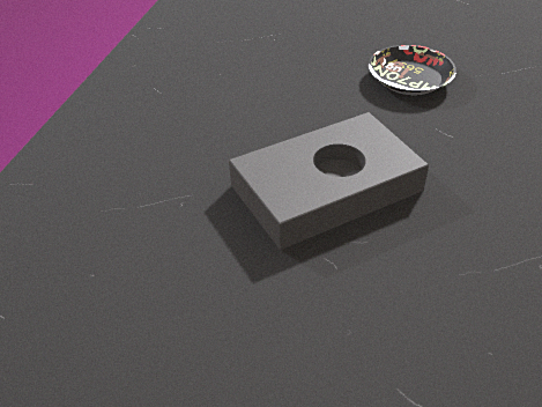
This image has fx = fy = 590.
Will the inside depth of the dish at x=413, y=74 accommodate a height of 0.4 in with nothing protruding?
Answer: No
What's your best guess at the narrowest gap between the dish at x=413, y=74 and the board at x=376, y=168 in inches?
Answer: 1.7
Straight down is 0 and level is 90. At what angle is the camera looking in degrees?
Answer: 48
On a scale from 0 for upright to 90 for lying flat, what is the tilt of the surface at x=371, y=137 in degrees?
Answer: 90
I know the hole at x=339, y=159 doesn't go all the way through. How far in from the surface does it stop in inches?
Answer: 0.4
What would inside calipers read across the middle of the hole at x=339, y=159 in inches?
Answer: 1.1
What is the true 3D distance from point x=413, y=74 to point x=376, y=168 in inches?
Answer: 4.8
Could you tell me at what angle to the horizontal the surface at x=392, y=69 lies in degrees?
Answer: 1
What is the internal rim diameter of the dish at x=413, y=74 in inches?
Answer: 2.1
